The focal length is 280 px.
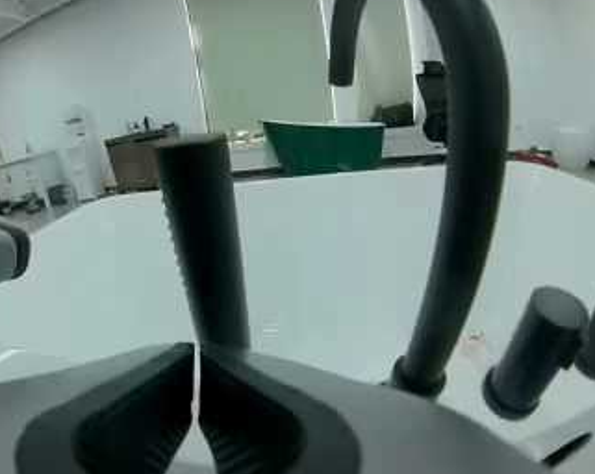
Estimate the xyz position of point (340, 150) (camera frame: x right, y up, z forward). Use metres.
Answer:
(0.439, 0.825, 2.751)

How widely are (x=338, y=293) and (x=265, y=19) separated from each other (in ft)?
10.753

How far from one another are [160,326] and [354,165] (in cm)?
262.2

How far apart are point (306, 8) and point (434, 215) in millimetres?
3185

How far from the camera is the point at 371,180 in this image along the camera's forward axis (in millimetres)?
836

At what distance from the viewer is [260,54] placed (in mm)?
2910

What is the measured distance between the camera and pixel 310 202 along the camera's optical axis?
32.08 inches

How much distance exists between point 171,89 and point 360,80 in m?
2.309

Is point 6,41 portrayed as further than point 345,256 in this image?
Yes

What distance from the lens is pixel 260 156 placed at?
3.345 metres

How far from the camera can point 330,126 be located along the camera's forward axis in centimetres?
259.9

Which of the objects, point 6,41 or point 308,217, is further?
point 6,41

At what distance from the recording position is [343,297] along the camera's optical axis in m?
0.891

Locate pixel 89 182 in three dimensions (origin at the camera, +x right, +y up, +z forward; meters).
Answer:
(-2.656, 0.691, 2.895)

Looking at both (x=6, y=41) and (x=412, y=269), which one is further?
(x=6, y=41)

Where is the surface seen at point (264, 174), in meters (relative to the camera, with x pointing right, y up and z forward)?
(-0.392, 0.770, 3.439)

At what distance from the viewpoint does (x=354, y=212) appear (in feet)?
2.776

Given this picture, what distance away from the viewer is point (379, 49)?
10.022 ft

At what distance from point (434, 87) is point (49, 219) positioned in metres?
4.732

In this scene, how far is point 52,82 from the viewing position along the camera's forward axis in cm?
243.7

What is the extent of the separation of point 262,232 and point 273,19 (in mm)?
3169
